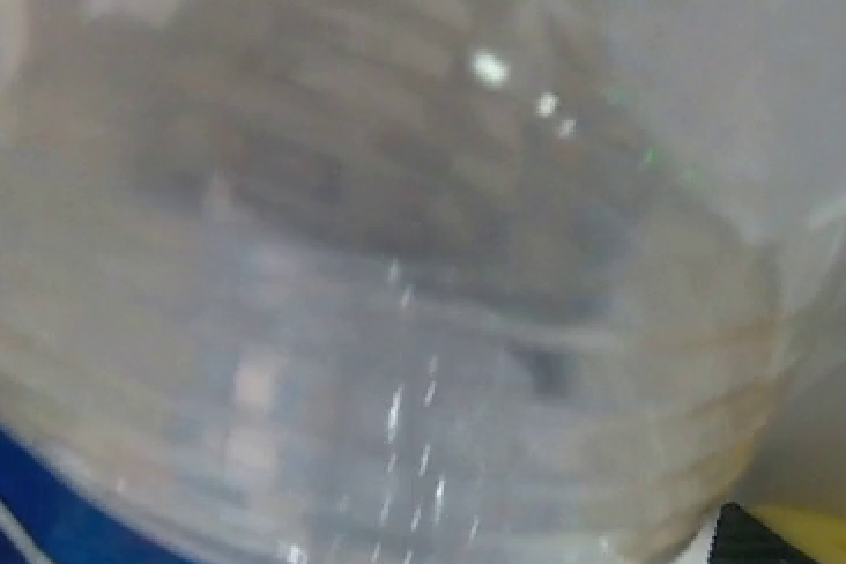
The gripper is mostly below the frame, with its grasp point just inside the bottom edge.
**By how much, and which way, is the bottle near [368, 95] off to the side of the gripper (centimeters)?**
0.5 cm to the right

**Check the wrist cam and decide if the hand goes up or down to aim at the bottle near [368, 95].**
Up

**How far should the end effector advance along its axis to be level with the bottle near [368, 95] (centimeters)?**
2.2 cm

